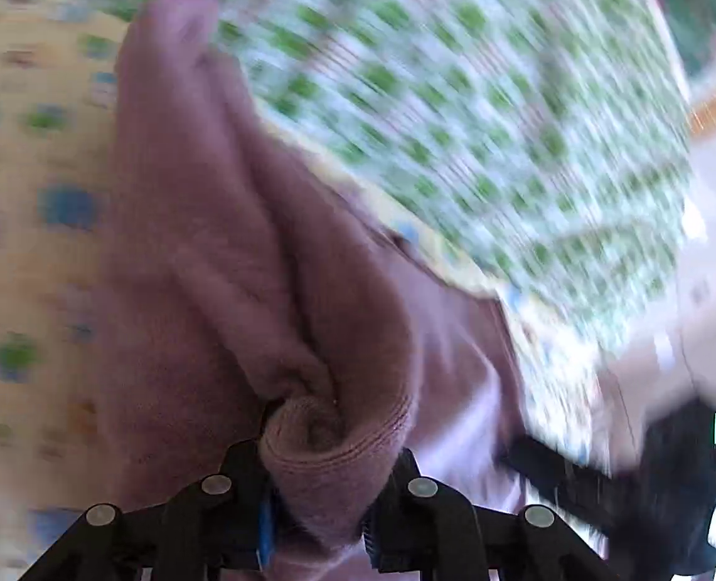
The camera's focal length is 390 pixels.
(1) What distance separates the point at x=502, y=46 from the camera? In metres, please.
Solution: 0.273
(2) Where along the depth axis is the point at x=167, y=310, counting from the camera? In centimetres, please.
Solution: 12.3
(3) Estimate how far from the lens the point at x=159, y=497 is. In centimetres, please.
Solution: 10.3
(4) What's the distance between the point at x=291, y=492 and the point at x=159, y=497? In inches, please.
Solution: 2.4
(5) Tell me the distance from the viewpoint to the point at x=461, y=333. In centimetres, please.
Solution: 35.3
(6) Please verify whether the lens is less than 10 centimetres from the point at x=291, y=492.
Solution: Yep
